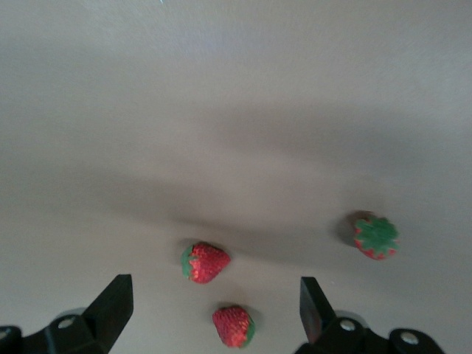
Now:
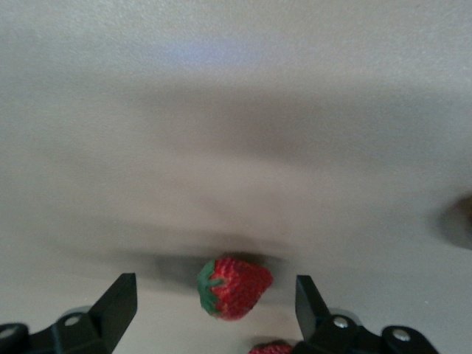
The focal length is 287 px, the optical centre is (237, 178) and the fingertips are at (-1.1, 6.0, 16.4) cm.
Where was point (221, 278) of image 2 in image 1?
[196, 255]
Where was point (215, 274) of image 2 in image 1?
[192, 253]
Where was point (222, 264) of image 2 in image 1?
[197, 248]
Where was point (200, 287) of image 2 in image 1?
[182, 260]
